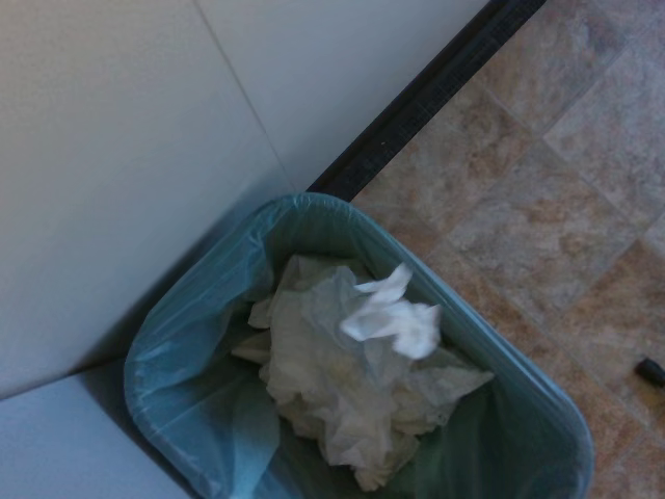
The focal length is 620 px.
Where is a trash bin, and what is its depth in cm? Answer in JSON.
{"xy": [515, 441], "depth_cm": 58.4}
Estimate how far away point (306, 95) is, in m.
0.459
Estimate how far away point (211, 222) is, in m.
0.528
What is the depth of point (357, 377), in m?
0.673
